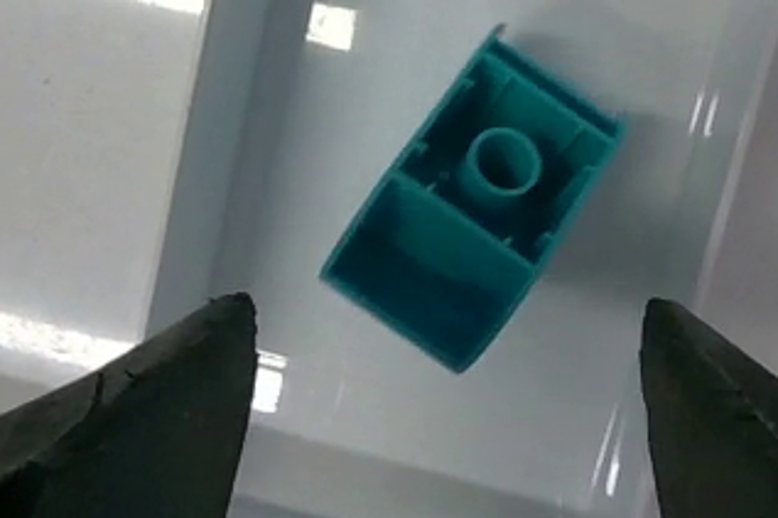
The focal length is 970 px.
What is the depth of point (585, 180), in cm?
17.6
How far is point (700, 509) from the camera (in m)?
0.110
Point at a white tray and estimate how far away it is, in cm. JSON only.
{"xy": [101, 57], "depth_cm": 21.3}
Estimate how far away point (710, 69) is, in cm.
20.7
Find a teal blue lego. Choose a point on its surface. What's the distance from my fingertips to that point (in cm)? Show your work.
Where the fingertips would meet: pixel (444, 321), depth ≈ 14.9 cm
Teal blue lego: pixel (462, 224), depth ≈ 16.7 cm
Ahead = object depth - fingertip depth = 16.7 - 14.9 = 1.8 cm
Right of the fingertips ≈ 0.3 cm
Down from the fingertips ≈ -1.4 cm
Total distance = sqrt(ahead^2 + right^2 + down^2) = sqrt(1.8^2 + 0.3^2 + (-1.4)^2) = 2.3 cm
